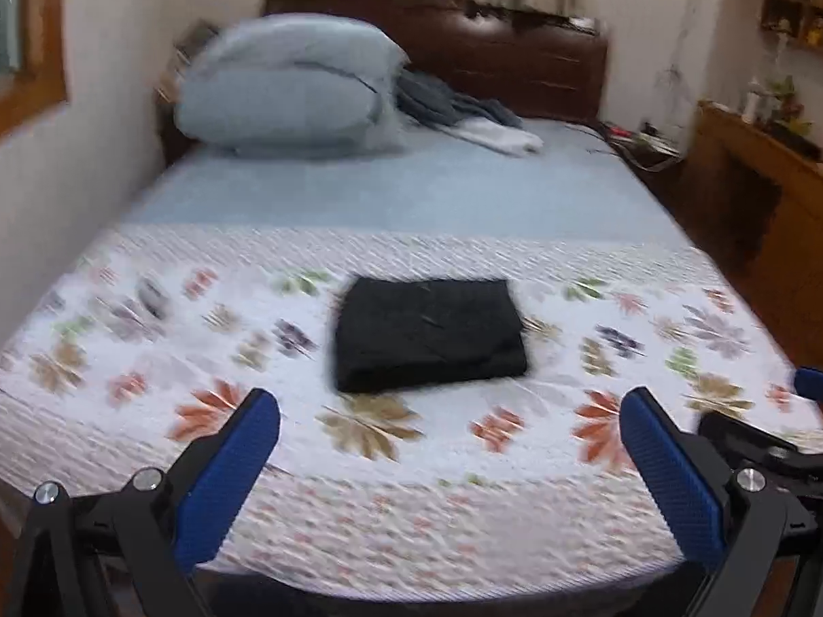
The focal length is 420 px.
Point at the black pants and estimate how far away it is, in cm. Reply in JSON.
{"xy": [429, 333], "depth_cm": 67.3}
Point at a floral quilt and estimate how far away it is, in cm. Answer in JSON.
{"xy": [127, 363], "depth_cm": 56.2}
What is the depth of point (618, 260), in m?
1.004
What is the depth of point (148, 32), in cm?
136.9
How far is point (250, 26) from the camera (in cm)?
115.5
